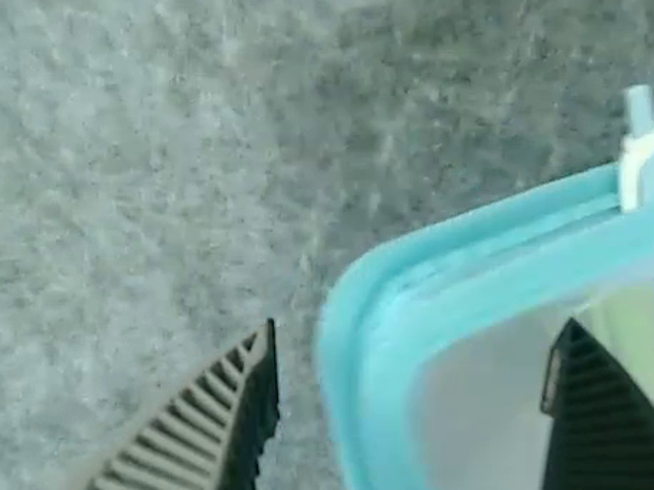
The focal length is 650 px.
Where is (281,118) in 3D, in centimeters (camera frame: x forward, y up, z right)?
(15.6, 3.0, -1.1)

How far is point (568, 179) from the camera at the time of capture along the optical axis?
154mm

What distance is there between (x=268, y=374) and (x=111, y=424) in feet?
0.278

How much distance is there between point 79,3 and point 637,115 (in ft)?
0.426

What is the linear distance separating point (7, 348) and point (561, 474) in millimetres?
150

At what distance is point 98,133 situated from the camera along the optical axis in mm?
159

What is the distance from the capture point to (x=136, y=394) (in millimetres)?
181

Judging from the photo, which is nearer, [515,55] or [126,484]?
[126,484]

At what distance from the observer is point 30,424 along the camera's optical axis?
18.5cm

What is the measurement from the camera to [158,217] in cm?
16.5

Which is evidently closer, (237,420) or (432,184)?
(237,420)

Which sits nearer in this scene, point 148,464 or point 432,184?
point 148,464

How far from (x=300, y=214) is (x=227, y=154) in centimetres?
2.3

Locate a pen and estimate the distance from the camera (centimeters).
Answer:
(643, 149), 14.5 centimeters

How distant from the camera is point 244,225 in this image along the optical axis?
165mm

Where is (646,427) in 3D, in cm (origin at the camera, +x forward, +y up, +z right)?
(9.2, -2.7, 4.6)

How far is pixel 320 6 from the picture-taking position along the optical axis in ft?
0.487

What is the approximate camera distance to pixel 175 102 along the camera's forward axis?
0.156 meters
